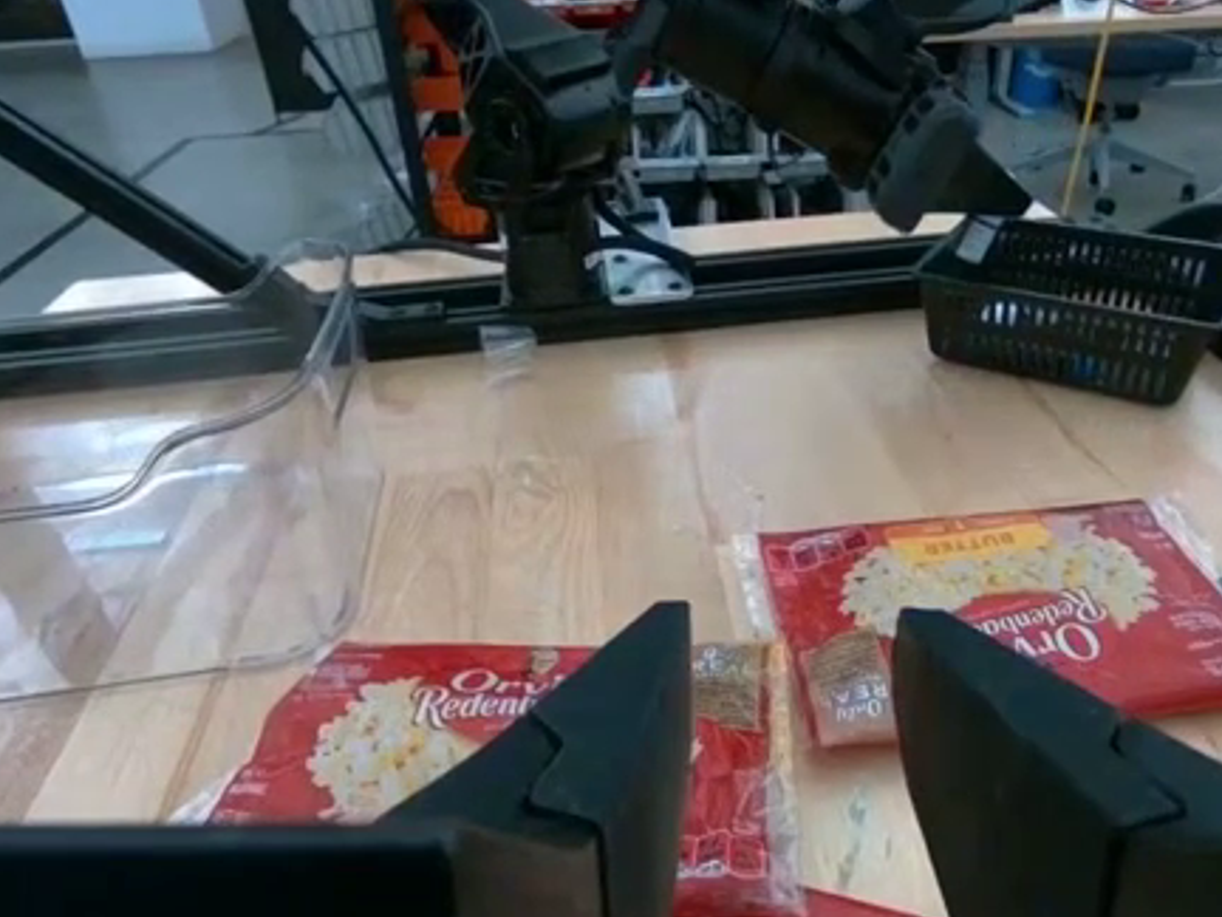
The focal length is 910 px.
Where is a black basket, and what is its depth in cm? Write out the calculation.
Location: (1065, 304)
Endpoints: (923, 286), (1220, 328)
Apparent size = sqrt((1220 - 923)**2 + (328 - 286)**2) = 300 px
Real size ~ 14.3 cm
Depth = focal length * real size / apparent size = 910 * 14.3 / 300 = 43.4 cm
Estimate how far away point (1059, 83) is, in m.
3.335
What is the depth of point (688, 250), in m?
0.651
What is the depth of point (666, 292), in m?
0.554
